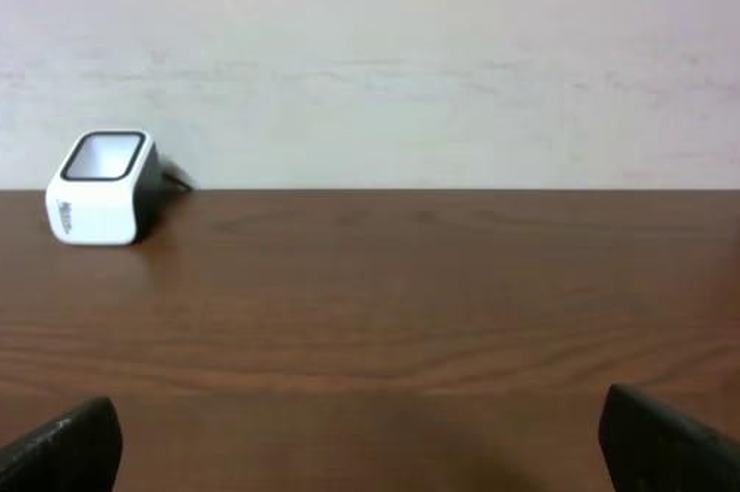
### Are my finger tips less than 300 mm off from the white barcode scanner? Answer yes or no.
No

